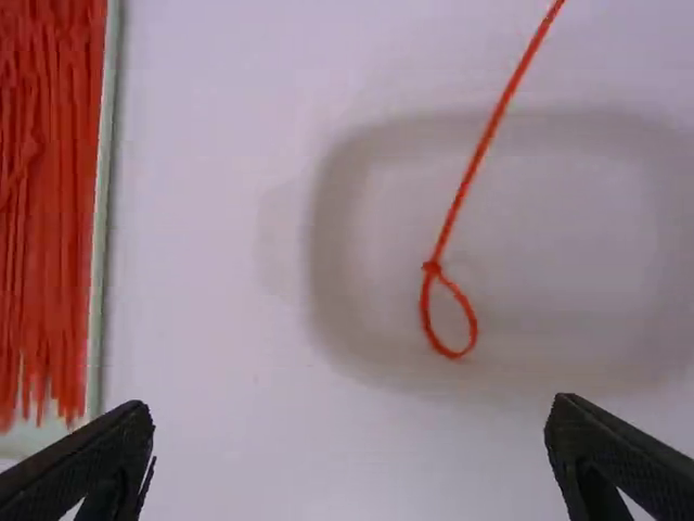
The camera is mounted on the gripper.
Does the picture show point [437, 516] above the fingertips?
no

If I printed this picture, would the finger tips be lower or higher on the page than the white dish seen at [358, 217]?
lower

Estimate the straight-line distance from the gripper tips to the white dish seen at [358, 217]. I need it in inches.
7 inches

